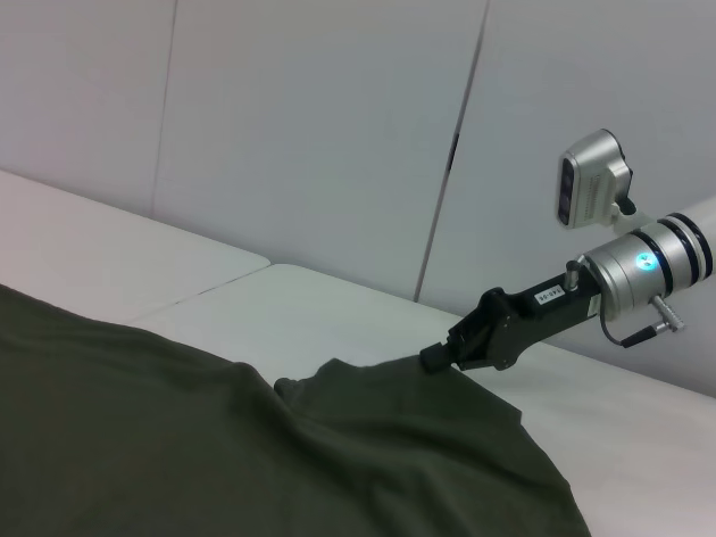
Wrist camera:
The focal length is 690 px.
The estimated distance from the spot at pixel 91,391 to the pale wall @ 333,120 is 472mm.
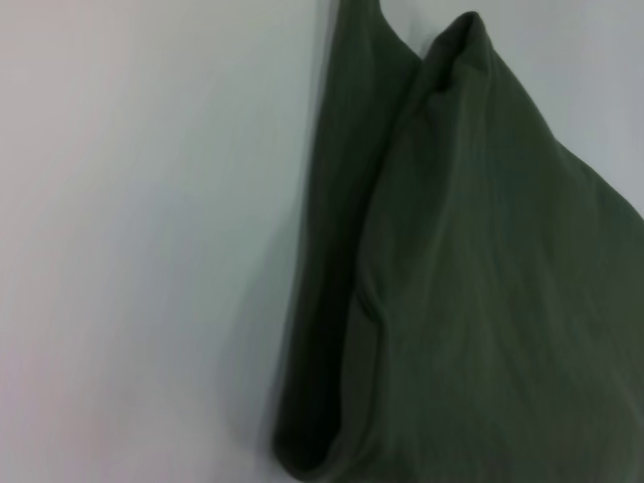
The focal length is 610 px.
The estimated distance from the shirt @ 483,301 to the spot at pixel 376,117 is 104mm.
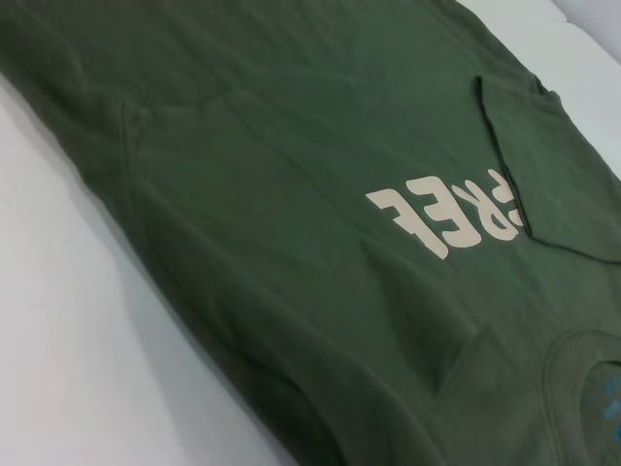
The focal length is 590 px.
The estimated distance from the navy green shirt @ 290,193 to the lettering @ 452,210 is 120mm.
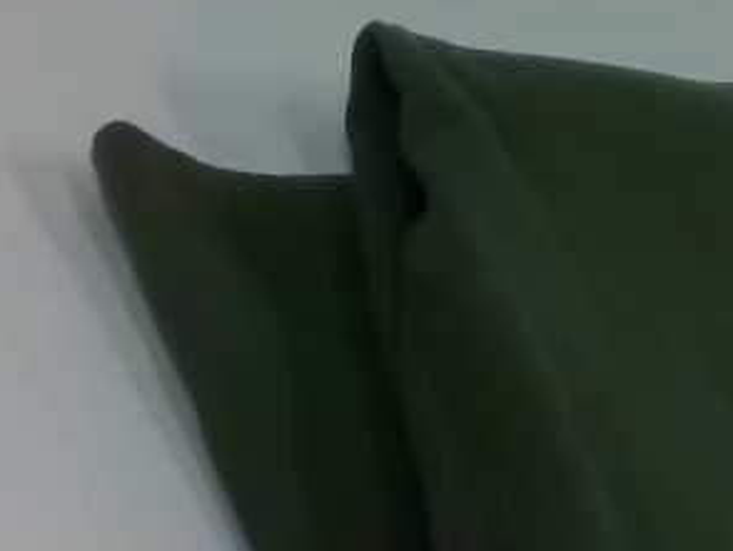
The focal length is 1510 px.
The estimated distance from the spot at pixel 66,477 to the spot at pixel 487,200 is 99mm.
